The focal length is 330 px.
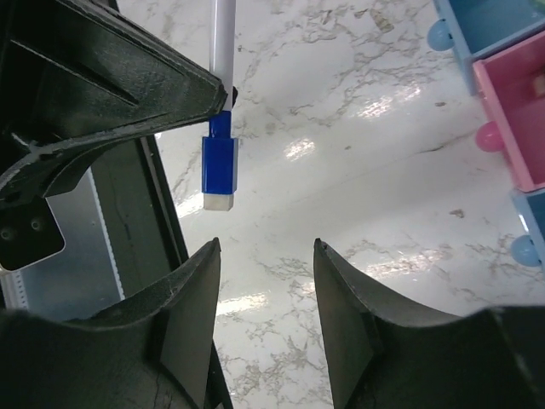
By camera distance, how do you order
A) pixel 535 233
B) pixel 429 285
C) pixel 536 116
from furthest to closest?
pixel 429 285 > pixel 536 116 > pixel 535 233

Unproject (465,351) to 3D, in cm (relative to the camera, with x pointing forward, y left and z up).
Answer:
(3.9, -2.3, -1.8)

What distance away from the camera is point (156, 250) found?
0.447 m

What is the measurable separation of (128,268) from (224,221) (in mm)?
200

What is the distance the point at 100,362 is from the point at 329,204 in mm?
272

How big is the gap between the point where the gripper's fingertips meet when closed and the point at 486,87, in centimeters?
14.5

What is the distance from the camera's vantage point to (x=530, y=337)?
0.033 meters

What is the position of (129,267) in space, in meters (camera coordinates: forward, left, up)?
(0.481, 0.206, -0.090)

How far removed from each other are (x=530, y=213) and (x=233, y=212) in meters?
0.269

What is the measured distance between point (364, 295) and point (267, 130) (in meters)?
0.274

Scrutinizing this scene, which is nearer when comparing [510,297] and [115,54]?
[115,54]

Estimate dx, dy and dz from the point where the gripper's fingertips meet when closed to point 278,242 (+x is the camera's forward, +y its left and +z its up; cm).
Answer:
(19.5, -0.9, -1.7)

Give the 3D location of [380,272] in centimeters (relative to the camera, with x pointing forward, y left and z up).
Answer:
(28.9, -9.5, -5.8)

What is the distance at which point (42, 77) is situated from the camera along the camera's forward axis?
5.41 inches

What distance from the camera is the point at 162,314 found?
0.244 feet

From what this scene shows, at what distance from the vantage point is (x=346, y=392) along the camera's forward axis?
88 mm

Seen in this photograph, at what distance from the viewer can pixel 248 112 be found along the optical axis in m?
0.352

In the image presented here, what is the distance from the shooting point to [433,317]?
0.068m

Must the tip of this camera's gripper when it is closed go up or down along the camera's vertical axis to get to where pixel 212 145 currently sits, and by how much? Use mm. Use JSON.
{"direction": "up", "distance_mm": 45}

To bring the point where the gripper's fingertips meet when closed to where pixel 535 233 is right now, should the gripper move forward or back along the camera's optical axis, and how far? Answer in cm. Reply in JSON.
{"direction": "forward", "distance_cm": 1.9}

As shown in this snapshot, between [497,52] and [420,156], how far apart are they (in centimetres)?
9.7

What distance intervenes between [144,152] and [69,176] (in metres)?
0.287

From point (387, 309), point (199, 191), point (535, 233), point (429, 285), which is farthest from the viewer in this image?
point (199, 191)

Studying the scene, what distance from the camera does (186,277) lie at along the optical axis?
0.338 ft

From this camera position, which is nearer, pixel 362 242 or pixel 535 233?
pixel 535 233

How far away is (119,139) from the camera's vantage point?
0.146 meters

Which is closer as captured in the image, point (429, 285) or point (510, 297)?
point (510, 297)
